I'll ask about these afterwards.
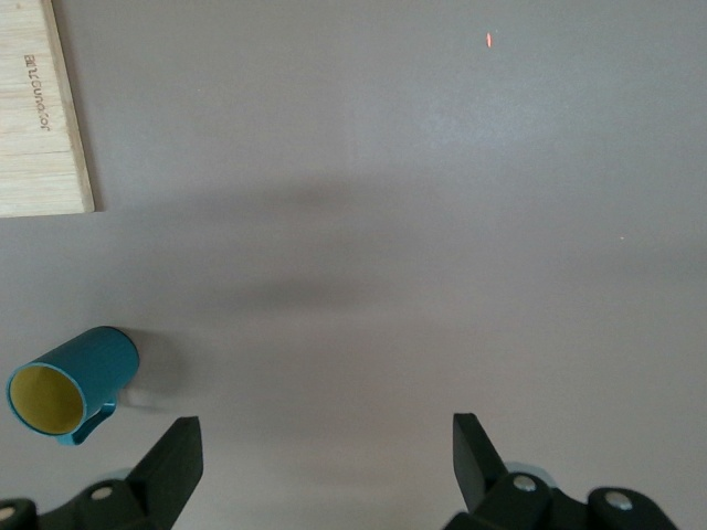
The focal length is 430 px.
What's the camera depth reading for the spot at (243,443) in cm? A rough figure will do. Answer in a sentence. That's 51 centimeters.
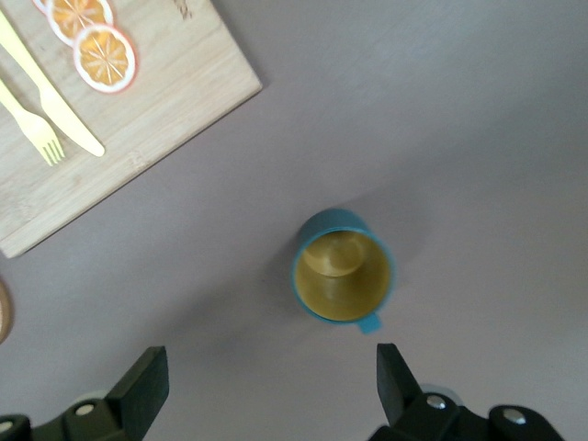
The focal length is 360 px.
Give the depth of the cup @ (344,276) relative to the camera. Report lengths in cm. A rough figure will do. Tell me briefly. Estimated at 36 centimeters.
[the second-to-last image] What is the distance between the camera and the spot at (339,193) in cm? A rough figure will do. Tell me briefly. Looks like 43 centimeters.
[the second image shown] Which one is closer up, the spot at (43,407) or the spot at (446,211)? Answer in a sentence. The spot at (446,211) is nearer the lens.
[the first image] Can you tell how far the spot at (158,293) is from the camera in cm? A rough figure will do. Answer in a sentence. The spot at (158,293) sits about 47 centimeters away.
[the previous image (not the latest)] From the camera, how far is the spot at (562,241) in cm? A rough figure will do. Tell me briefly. Looks like 42 centimeters.
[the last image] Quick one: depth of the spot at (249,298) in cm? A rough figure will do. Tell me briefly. Depth: 38 centimeters.
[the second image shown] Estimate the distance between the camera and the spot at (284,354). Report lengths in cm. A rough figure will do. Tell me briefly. About 39 centimeters.
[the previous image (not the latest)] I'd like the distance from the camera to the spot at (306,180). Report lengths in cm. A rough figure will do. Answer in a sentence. Its depth is about 43 centimeters.
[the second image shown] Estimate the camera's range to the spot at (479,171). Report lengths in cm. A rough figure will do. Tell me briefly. Roughly 34 centimeters from the viewpoint.
